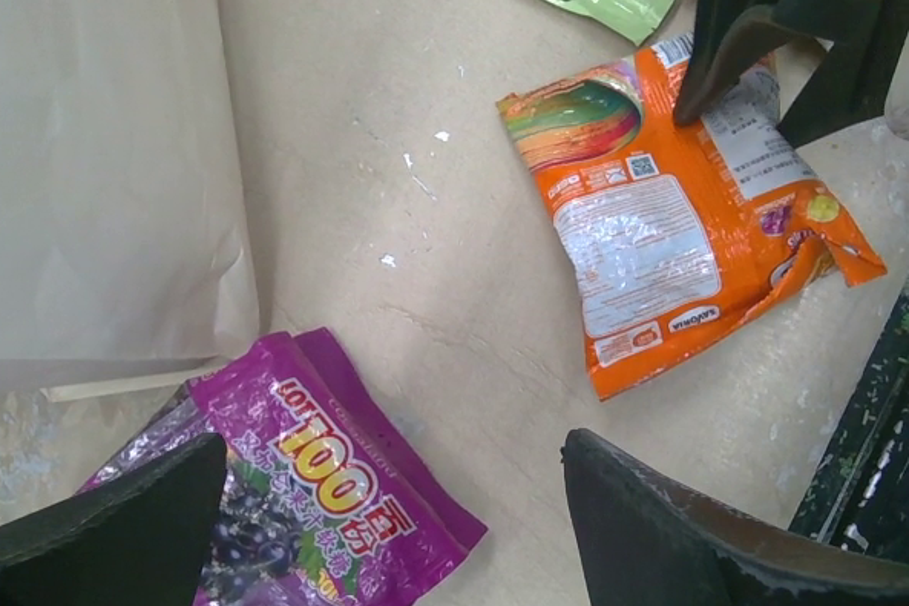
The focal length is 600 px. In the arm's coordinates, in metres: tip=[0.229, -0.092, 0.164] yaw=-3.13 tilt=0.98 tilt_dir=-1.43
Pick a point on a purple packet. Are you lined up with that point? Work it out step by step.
Purple packet: at (338, 528)
Going straight down, the gripper lands at: (462, 437)
Error right in the picture ≈ -0.044 m
Error up in the picture ≈ -0.036 m
Picture right, in the arm's axes = (cos(yaw), sin(yaw)) = (cos(-3.13), sin(-3.13)) = (-1.000, -0.012)
Picture up, in the arm's axes = (-sin(yaw), cos(yaw)) = (0.012, -1.000)
Move = error right × picture right + error up × picture up = -0.044 × (-1.000, -0.012) + (-0.036) × (0.012, -1.000) = (0.044, 0.037) m
Target = tip + move = (0.229, -0.092) + (0.044, 0.037) = (0.273, -0.055) m
Length of the move = √(0.044² + 0.037²) = 0.057 m
Lined up (within 0.02 m)? 0.057 ≥ 0.02, so no
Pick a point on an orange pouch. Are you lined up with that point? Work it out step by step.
Orange pouch: at (692, 226)
Going straight down, the gripper lands at: (462, 437)
Error right in the picture ≈ 0.102 m
Error up in the picture ≈ 0.089 m
Picture right, in the arm's axes = (cos(yaw), sin(yaw)) = (cos(-3.13), sin(-3.13)) = (-1.000, -0.012)
Picture up, in the arm's axes = (-sin(yaw), cos(yaw)) = (0.012, -1.000)
Move = error right × picture right + error up × picture up = 0.102 × (-1.000, -0.012) + 0.089 × (0.012, -1.000) = (-0.101, -0.090) m
Target = tip + move = (0.229, -0.092) + (-0.101, -0.090) = (0.128, -0.182) m
Length of the move = √((-0.101)² + (-0.090)²) = 0.135 m
Lined up (within 0.02 m)? 0.135 ≥ 0.02, so no
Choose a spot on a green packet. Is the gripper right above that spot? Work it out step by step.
Green packet: at (627, 2)
Going straight down, the gripper lands at: (462, 437)
Error right in the picture ≈ 0.087 m
Error up in the picture ≈ 0.217 m
Picture right, in the arm's axes = (cos(yaw), sin(yaw)) = (cos(-3.13), sin(-3.13)) = (-1.000, -0.012)
Picture up, in the arm's axes = (-sin(yaw), cos(yaw)) = (0.012, -1.000)
Move = error right × picture right + error up × picture up = 0.087 × (-1.000, -0.012) + 0.217 × (0.012, -1.000) = (-0.084, -0.218) m
Target = tip + move = (0.229, -0.092) + (-0.084, -0.218) = (0.145, -0.310) m
Length of the move = √((-0.084)² + (-0.218)²) = 0.234 m
Lined up (within 0.02 m)? 0.234 ≥ 0.02, so no
